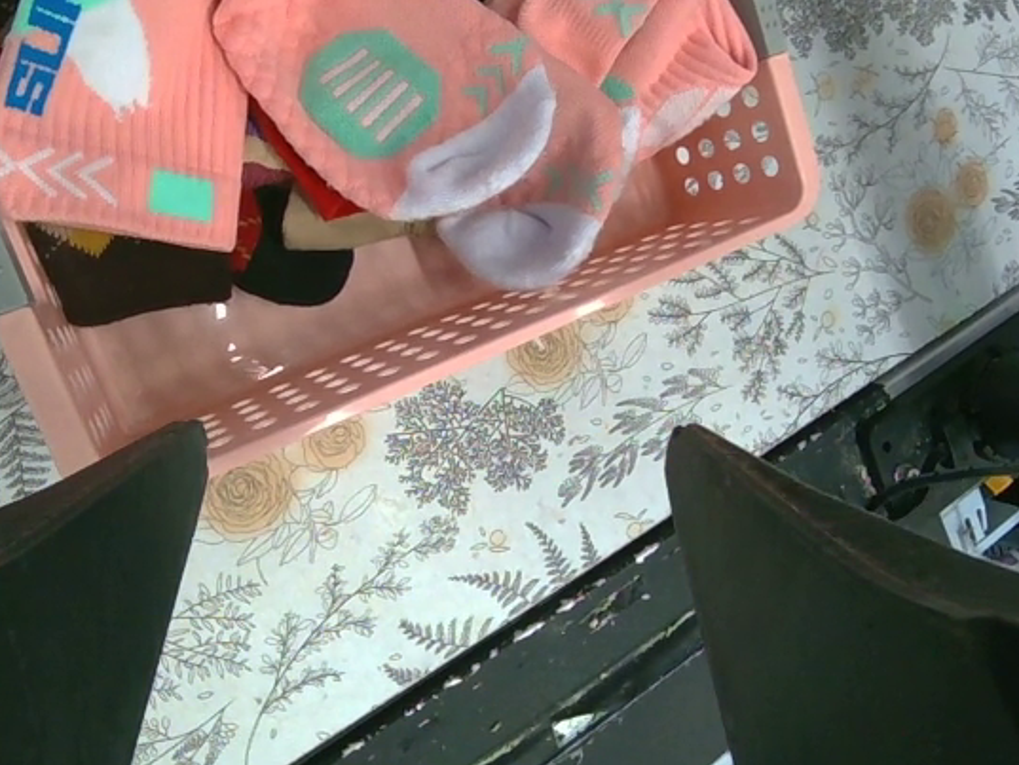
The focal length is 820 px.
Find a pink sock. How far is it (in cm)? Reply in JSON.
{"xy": [112, 147], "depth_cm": 25.6}
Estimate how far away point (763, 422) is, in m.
0.425
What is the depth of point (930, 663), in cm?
7.0
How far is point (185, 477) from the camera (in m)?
0.137
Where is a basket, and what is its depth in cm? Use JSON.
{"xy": [247, 365], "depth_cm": 32.4}
